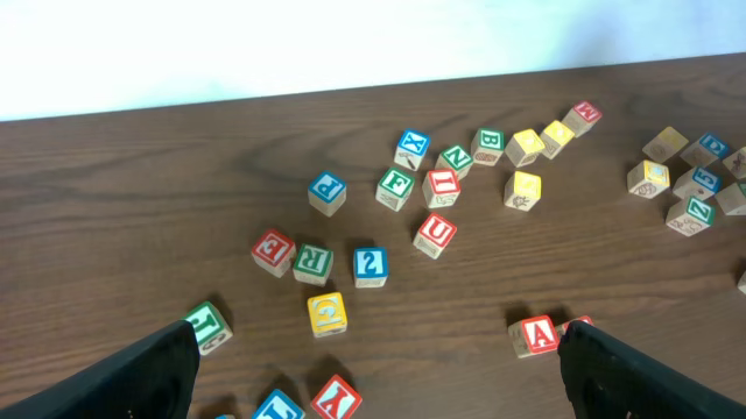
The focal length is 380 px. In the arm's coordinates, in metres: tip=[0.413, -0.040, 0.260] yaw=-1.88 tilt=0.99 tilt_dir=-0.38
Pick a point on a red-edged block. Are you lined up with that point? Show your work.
Red-edged block: at (273, 250)
Going straight down, the gripper lands at: (340, 401)
Offset right in the image ≈ -0.070 m
Offset up in the image ≈ 0.125 m
Image right, in the arm's axes = (cos(yaw), sin(yaw)) = (cos(-1.88), sin(-1.88)) = (-0.304, -0.953)
Image up, in the arm's axes = (-sin(yaw), cos(yaw)) = (0.953, -0.304)
Move = offset right × image right + offset up × image up = -0.070 × (-0.304, -0.953) + 0.125 × (0.953, -0.304) = (0.140, 0.029) m
Goal = tip + move = (0.413, -0.040) + (0.140, 0.029) = (0.553, -0.011) m
Distance to move = √(0.140² + 0.029²) = 0.143 m
Lined up (within 0.02 m)? 0.143 ≥ 0.02, so no
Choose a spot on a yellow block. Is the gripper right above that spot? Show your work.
Yellow block: at (328, 313)
Going straight down, the gripper lands at: (340, 401)
Offset right in the image ≈ -0.015 m
Offset up in the image ≈ 0.069 m
Image right, in the arm's axes = (cos(yaw), sin(yaw)) = (cos(-1.88), sin(-1.88)) = (-0.304, -0.953)
Image up, in the arm's axes = (-sin(yaw), cos(yaw)) = (0.953, -0.304)
Move = offset right × image right + offset up × image up = -0.015 × (-0.304, -0.953) + 0.069 × (0.953, -0.304) = (0.070, -0.007) m
Goal = tip + move = (0.413, -0.040) + (0.070, -0.007) = (0.483, -0.047) m
Distance to move = √(0.070² + (-0.007)²) = 0.070 m
Lined up (within 0.02 m)? 0.070 ≥ 0.02, so no
